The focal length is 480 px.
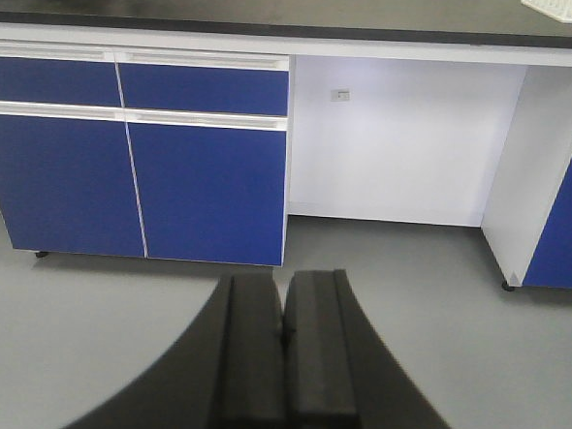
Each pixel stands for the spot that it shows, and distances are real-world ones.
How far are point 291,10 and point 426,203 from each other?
2.655ft

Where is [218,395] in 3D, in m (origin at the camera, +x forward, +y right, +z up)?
(0.075, -0.010, -0.028)

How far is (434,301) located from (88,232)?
0.974 meters

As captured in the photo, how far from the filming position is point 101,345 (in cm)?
118.8

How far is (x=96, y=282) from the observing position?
1362mm

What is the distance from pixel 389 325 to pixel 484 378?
0.790 feet

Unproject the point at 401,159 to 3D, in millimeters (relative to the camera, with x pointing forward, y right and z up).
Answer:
(1511, 367, 176)

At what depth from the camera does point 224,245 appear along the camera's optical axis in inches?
52.17

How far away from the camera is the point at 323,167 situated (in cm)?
155.2

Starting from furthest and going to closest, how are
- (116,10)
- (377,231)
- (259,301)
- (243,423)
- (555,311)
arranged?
(377,231) > (555,311) > (116,10) > (259,301) > (243,423)

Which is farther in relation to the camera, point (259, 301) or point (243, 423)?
point (259, 301)

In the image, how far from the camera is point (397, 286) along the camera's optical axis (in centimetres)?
137.3

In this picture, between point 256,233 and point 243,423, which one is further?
point 256,233

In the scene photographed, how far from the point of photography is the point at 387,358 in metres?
0.085

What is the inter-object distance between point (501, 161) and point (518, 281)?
369 millimetres

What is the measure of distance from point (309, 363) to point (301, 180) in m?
1.511

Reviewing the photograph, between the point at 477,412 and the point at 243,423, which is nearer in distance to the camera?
the point at 243,423

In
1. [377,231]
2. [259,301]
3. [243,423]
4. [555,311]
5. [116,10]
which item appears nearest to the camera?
[243,423]

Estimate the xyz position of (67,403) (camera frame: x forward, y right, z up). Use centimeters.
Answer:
(106.4, -47.3, -40.8)

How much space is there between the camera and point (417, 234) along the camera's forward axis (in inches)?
61.75

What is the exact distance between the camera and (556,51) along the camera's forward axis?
0.957 meters

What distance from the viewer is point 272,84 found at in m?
1.058

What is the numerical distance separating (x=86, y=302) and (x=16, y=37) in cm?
68.2
